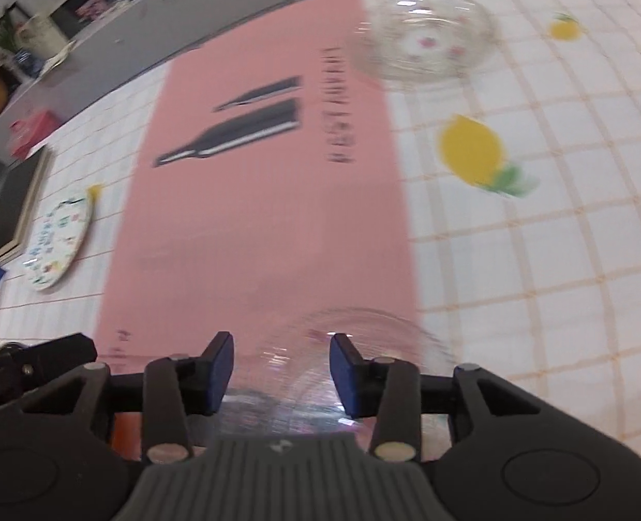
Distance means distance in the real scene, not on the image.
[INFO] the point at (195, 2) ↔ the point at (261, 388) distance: 1501 millimetres
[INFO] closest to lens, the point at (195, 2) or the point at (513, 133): the point at (513, 133)
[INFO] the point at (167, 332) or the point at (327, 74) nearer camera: the point at (167, 332)
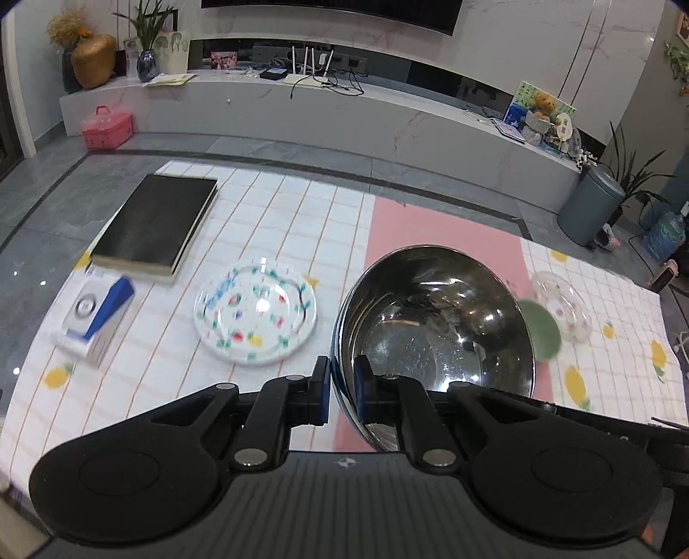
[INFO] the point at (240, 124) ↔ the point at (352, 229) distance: 1244 millimetres
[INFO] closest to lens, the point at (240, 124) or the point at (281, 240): the point at (281, 240)
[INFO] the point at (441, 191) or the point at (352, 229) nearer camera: the point at (352, 229)
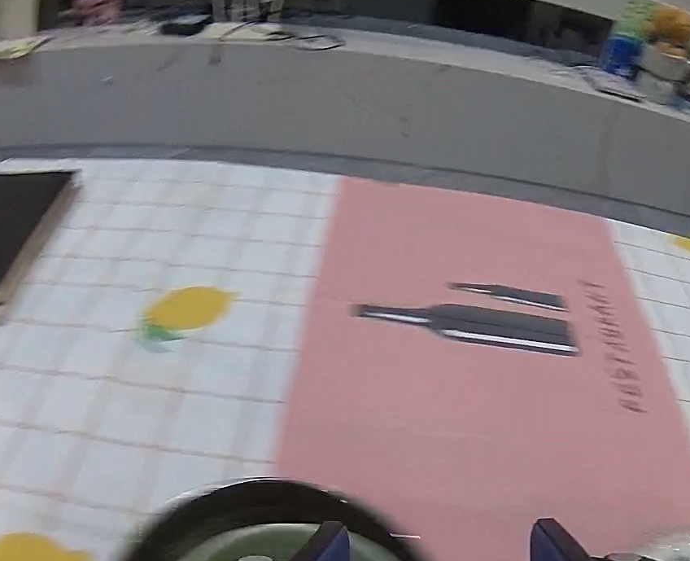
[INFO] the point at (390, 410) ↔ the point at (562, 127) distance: 1379 millimetres
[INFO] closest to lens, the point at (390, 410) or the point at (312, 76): the point at (390, 410)
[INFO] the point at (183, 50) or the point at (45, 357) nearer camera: the point at (45, 357)
